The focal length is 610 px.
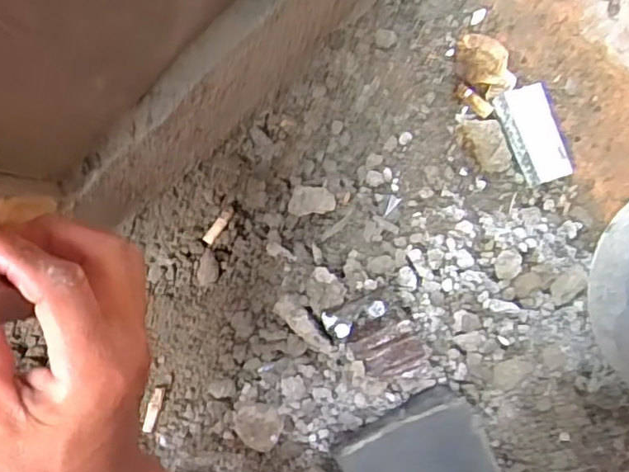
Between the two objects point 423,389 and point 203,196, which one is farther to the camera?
point 203,196

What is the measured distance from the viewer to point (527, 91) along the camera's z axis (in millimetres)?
442

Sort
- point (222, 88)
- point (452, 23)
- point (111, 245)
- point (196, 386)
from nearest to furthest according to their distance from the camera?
1. point (111, 245)
2. point (222, 88)
3. point (196, 386)
4. point (452, 23)

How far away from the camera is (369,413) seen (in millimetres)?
403

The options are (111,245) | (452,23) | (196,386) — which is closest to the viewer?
(111,245)

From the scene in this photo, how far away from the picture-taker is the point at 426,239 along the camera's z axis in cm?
42.0

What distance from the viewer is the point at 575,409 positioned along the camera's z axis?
0.418 meters

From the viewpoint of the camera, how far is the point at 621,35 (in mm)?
456

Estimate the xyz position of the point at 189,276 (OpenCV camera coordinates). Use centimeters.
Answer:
(-9.0, 3.0, 43.2)

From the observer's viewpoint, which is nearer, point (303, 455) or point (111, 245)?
point (111, 245)

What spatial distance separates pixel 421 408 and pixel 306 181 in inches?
6.99

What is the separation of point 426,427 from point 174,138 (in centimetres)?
23.5

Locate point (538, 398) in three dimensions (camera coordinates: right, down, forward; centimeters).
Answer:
(14.9, 10.9, 41.3)

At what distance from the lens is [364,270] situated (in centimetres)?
40.8

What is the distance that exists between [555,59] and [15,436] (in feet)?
1.382

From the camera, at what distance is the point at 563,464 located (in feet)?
1.341

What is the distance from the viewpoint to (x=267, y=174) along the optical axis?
1.467 feet

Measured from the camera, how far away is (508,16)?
459 mm

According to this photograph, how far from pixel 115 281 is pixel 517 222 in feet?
0.967

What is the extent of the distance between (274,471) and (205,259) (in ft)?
0.497

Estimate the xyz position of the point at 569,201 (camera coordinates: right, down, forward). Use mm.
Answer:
(180, -24, 447)

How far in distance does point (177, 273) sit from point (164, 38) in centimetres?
17.9

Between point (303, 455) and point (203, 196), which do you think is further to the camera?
point (203, 196)
